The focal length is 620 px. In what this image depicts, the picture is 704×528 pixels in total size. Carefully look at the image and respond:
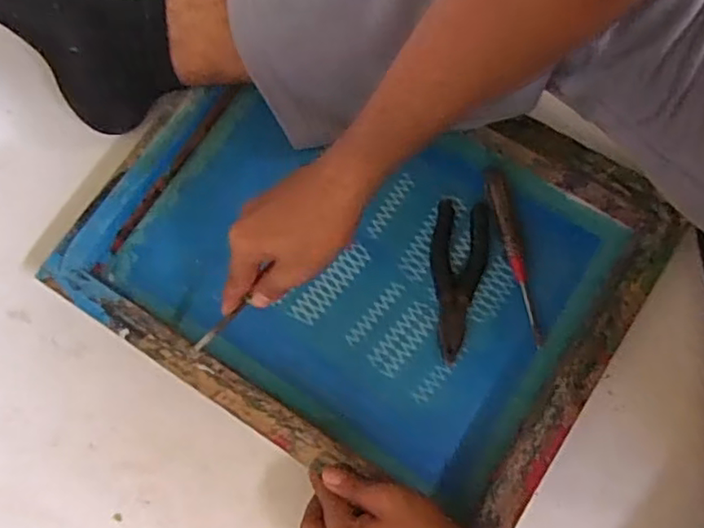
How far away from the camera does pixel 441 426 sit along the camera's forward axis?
20.99 inches

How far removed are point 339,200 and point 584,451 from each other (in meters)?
0.311

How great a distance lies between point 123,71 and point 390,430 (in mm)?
408

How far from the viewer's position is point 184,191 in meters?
0.597

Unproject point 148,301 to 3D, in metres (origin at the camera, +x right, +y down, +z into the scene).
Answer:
(-0.182, 0.034, 0.559)

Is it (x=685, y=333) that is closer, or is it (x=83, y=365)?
(x=685, y=333)

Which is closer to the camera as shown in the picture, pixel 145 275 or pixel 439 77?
pixel 439 77

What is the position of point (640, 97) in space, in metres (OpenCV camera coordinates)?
(0.205, -0.119, 0.439)

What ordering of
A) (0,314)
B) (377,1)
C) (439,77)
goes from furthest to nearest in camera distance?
(0,314), (377,1), (439,77)

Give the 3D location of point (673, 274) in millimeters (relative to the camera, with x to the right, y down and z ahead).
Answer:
(269, 9, 513)

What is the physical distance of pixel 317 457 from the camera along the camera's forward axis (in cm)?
49.8

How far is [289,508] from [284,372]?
0.114m

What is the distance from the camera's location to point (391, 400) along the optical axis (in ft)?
1.793

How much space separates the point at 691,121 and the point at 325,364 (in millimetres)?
345

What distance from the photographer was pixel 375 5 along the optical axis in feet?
1.551

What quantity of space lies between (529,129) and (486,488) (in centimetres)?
31.0

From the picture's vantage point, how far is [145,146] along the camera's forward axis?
569 millimetres

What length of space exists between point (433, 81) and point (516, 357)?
27.0cm

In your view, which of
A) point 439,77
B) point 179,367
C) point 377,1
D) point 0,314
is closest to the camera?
point 439,77

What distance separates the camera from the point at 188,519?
52.1 centimetres

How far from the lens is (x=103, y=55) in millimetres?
567

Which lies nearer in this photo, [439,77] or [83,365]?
[439,77]

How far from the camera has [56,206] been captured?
23.61 inches
